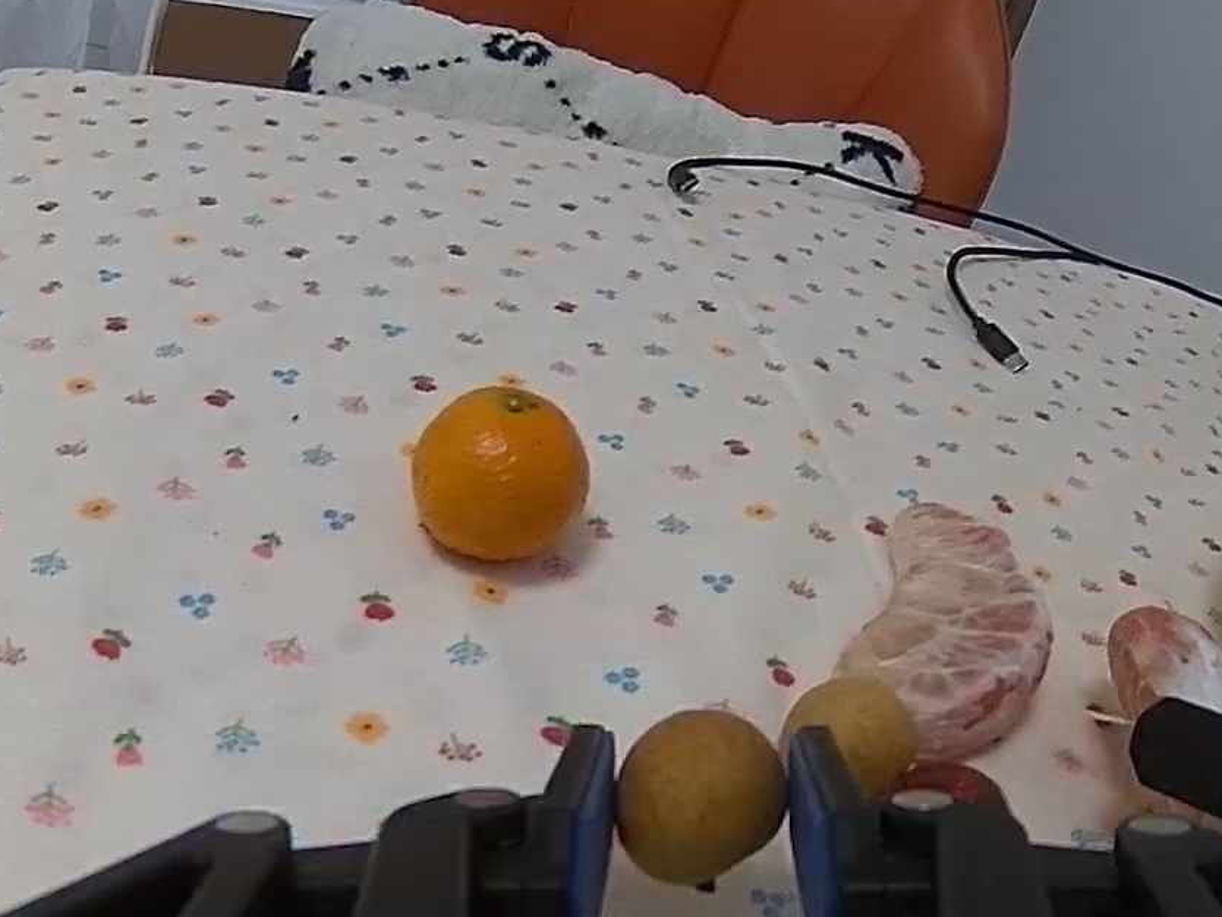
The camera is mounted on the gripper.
Q: In 'from the camera, the small brownish-yellow round fruit at pixel column 698, row 797 is on the ___ of the whole orange at pixel column 500, row 472', which option is correct, left or right? Answer in JSON.
A: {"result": "right"}
Q: Does reaching the whole orange at pixel column 500, row 472 with the camera take a longer move than reaching the small brownish-yellow round fruit at pixel column 698, row 797? Answer in JSON.
A: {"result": "yes"}
Q: If the whole orange at pixel column 500, row 472 drifted to the right in the image, would it gain clearance from the small brownish-yellow round fruit at pixel column 698, row 797? Answer in JSON.
A: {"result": "no"}
Q: Which of the small brownish-yellow round fruit at pixel column 698, row 797 or the whole orange at pixel column 500, row 472 could the wrist camera touch with a longer straight move? Answer in JSON.
A: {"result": "the whole orange"}
